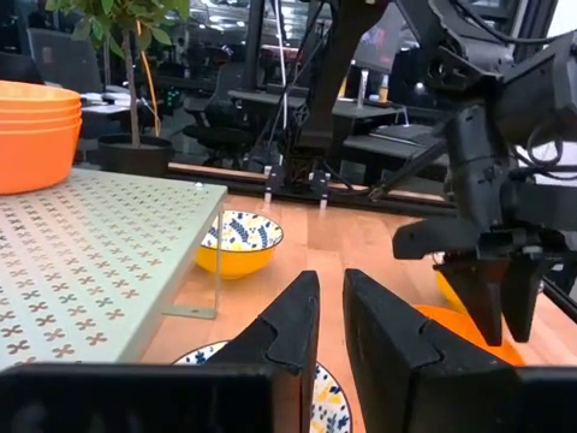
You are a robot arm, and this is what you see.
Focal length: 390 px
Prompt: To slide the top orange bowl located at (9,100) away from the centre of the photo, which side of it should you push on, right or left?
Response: right

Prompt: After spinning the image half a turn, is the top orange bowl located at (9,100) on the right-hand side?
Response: yes

